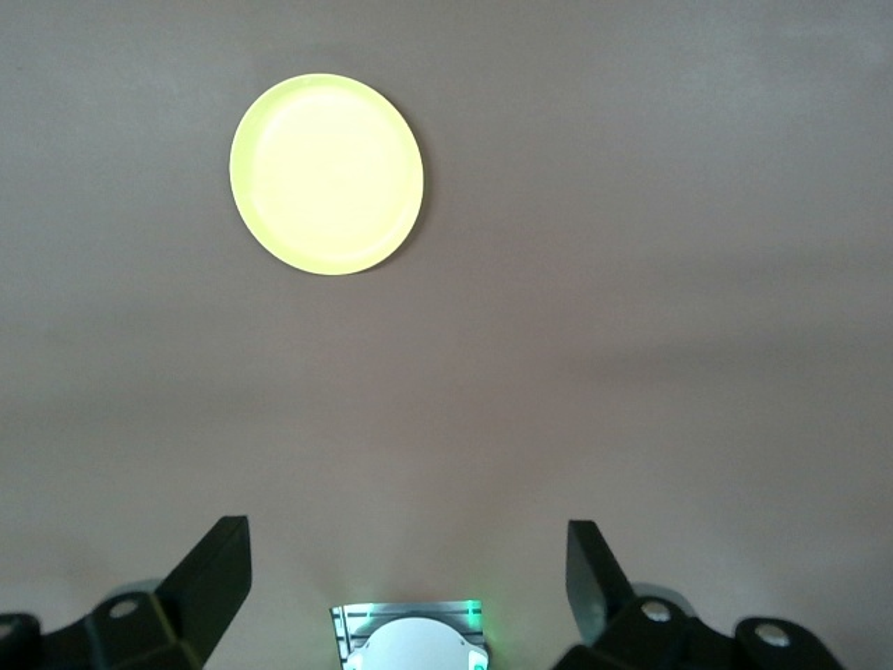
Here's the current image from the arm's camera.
Measured from the camera, the yellow plate is 0.528 m away.
The width of the yellow plate is 0.185 m.
